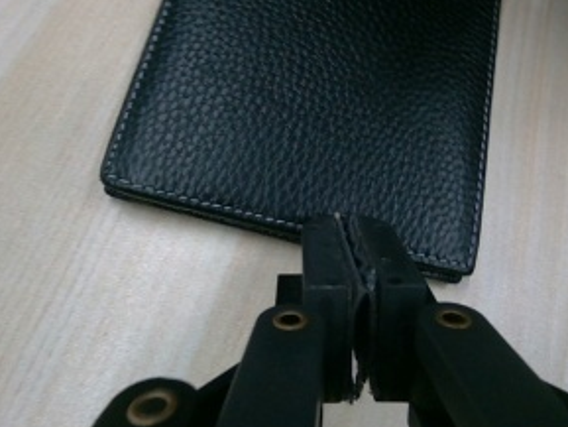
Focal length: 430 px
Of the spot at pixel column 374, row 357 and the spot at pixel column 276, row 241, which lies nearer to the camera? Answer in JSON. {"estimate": "spot at pixel column 374, row 357"}
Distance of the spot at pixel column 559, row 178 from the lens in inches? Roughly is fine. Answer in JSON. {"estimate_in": 5}
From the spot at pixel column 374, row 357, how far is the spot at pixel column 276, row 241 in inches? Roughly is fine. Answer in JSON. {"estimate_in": 2}
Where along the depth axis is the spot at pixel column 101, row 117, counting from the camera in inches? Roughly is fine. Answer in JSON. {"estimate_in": 5}
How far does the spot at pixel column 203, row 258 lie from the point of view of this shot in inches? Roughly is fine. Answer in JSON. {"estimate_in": 4}
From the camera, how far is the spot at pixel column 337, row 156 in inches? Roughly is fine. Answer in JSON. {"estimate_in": 5}
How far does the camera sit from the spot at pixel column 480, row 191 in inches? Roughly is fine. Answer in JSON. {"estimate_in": 5}
